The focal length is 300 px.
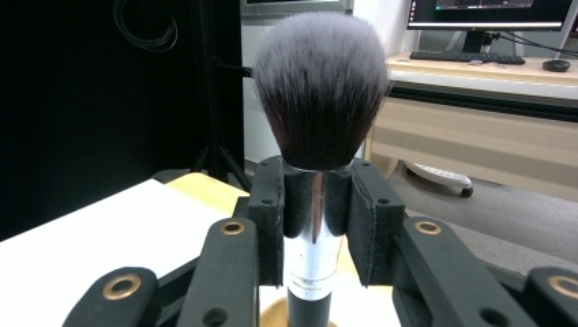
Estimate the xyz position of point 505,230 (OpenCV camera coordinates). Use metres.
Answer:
(1.020, 0.321, 1.383)

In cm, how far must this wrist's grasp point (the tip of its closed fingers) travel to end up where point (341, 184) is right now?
2.3

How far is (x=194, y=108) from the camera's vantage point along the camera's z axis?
5.146 ft

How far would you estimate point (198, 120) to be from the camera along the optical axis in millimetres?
1609

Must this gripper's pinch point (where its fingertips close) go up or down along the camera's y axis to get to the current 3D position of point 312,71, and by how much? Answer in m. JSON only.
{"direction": "up", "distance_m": 0.029}

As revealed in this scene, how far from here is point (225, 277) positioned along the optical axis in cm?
5.6

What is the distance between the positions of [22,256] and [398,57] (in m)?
1.414

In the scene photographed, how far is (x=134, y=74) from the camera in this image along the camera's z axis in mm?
1303

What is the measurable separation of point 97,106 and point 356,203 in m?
1.414

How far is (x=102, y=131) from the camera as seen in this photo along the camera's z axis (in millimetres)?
1260

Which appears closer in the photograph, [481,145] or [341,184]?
[341,184]

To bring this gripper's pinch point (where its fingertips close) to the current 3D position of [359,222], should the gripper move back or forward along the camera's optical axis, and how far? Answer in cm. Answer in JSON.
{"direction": "back", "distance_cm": 2.7}

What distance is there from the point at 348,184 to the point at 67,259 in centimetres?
42.8

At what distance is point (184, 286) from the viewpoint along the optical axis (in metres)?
0.069

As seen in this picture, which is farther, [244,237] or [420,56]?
[420,56]

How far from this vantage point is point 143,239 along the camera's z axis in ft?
1.355

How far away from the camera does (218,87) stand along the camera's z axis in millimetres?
1448

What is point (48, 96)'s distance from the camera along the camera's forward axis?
1.083 metres

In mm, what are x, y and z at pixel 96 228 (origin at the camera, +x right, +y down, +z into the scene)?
(-283, 96, 432)

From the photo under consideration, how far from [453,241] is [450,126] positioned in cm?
128.2

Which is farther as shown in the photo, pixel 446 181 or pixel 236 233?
pixel 446 181

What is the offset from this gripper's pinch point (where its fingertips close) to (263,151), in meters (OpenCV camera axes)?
(-0.156, -0.073, 1.671)

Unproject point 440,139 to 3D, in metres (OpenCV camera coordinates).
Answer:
(0.633, -0.097, 1.224)

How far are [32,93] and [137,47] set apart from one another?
436 millimetres

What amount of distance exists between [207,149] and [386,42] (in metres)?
1.010

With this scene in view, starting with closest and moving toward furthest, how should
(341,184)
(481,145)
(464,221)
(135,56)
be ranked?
(341,184) → (481,145) → (135,56) → (464,221)

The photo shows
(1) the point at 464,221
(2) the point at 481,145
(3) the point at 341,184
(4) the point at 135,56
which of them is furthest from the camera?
(1) the point at 464,221
